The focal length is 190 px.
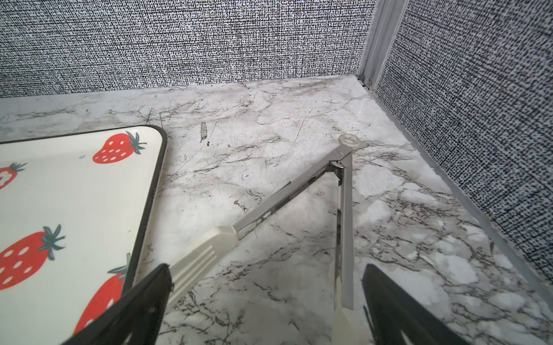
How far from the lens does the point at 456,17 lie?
0.868ft

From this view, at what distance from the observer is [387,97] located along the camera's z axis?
40.9 cm

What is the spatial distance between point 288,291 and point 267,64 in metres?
0.401

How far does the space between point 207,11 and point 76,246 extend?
38.6 cm

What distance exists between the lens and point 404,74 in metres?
0.359

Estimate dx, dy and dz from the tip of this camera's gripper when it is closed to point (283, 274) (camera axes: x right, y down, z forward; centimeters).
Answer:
(1.4, 3.6, 6.9)

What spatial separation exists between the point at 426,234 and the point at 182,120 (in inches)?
13.49

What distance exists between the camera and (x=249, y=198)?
21.4cm

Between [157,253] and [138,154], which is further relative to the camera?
[138,154]

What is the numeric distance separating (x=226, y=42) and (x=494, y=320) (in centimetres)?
48.7

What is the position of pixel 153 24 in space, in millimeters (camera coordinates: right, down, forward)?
(-214, -248, 360)

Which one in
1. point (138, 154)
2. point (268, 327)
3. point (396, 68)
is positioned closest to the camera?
point (268, 327)

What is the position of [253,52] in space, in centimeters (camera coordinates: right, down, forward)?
(-3.0, -22.1, 40.4)

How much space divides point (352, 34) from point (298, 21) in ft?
0.384

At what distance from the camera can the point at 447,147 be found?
29.1 centimetres

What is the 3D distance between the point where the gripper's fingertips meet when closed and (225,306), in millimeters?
82

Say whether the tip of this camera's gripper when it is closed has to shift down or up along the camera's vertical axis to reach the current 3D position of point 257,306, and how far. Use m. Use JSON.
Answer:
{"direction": "down", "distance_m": 0.051}

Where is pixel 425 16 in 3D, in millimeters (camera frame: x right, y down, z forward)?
(253, -223, 308)

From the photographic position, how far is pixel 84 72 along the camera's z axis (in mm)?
400

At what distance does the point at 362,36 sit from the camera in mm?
404

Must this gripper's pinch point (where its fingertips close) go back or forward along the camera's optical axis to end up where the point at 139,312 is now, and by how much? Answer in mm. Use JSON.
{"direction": "back", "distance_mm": 28}

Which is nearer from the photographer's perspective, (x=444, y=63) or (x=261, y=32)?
(x=444, y=63)

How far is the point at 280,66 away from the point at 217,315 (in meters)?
0.422

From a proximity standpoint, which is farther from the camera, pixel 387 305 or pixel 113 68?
pixel 113 68

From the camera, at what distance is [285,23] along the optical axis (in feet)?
1.241

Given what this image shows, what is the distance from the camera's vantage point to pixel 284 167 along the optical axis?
241 millimetres

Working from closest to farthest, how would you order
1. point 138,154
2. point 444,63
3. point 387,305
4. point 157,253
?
point 387,305
point 157,253
point 138,154
point 444,63
